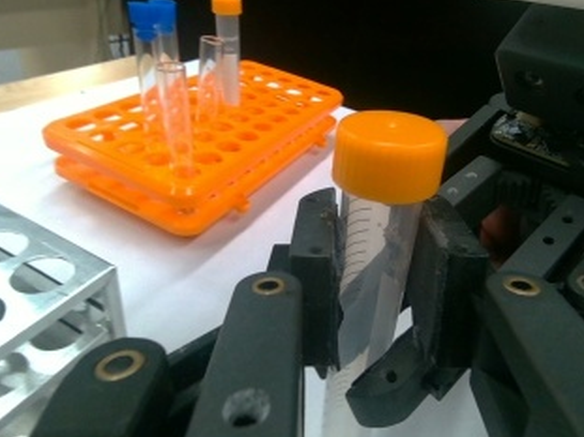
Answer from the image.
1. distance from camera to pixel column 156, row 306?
9.3 inches
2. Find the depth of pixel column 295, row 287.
2.8 inches
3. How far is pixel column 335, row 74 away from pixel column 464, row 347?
45.6 inches
